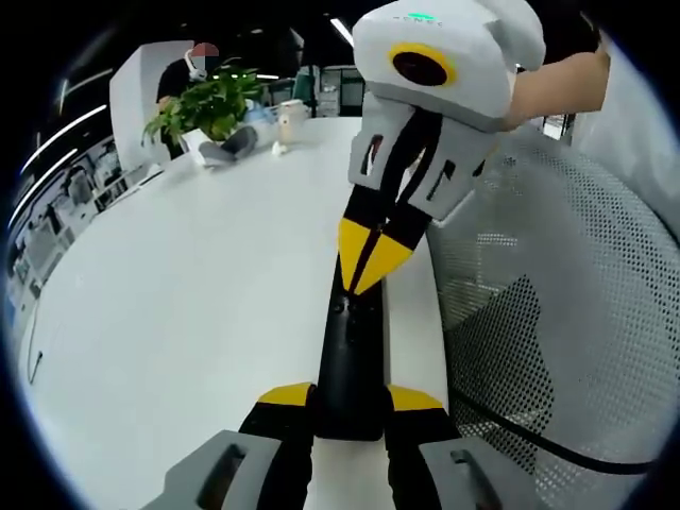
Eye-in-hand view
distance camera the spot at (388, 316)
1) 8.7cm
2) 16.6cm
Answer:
2
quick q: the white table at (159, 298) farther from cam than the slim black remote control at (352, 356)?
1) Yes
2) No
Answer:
1
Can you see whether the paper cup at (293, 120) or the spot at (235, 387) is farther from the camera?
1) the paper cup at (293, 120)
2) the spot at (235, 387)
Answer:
1
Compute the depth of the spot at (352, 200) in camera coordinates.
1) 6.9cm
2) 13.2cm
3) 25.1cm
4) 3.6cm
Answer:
2
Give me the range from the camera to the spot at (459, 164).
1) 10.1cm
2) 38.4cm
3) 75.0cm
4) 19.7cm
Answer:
1
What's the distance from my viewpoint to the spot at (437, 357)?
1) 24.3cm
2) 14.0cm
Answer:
2
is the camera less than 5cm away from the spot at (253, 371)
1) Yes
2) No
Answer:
2
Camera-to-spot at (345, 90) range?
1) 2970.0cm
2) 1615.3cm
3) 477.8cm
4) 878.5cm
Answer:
3
